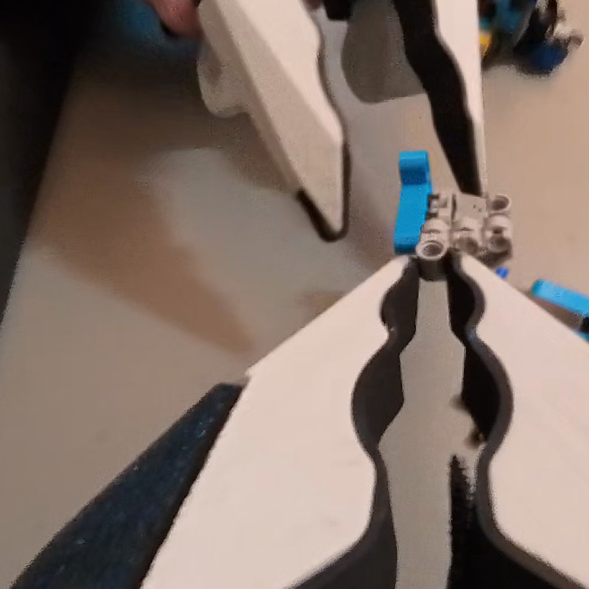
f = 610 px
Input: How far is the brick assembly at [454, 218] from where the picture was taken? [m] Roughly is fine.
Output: 0.16
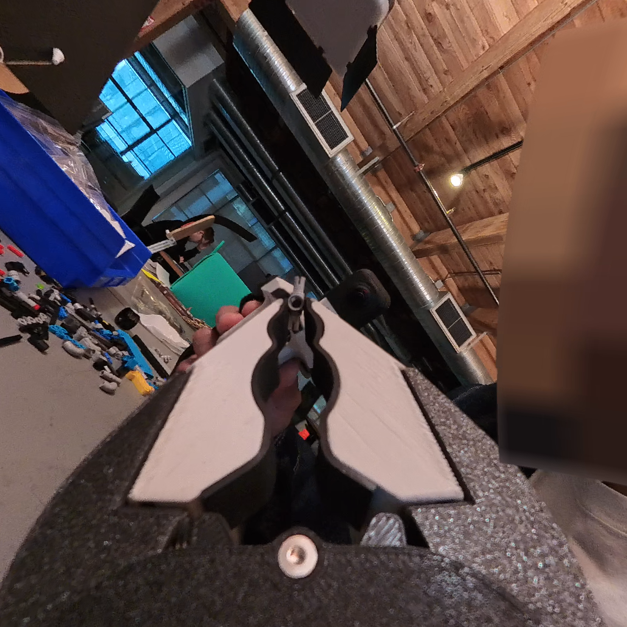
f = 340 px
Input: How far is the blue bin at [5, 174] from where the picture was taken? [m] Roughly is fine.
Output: 0.40
